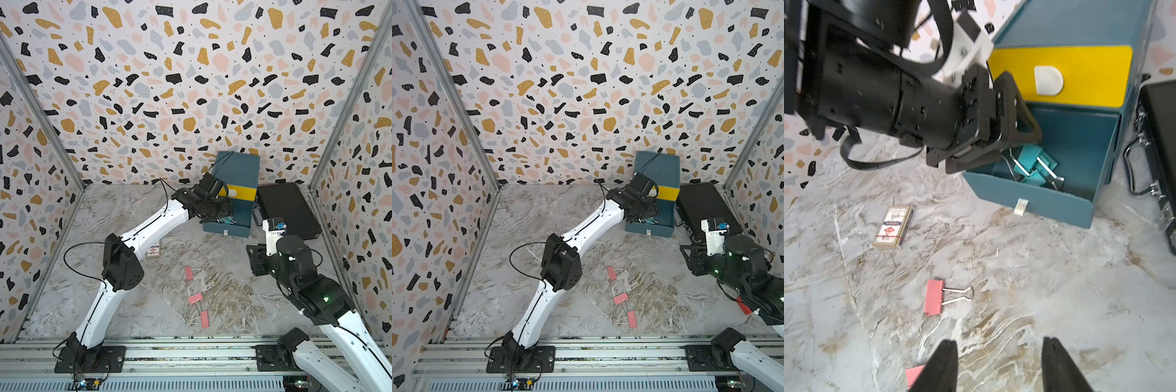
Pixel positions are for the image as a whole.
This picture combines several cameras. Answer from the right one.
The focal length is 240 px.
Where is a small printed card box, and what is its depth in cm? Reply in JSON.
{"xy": [893, 226], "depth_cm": 48.6}
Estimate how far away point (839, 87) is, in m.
0.158
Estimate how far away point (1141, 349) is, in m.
0.299
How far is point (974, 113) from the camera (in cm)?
20.6
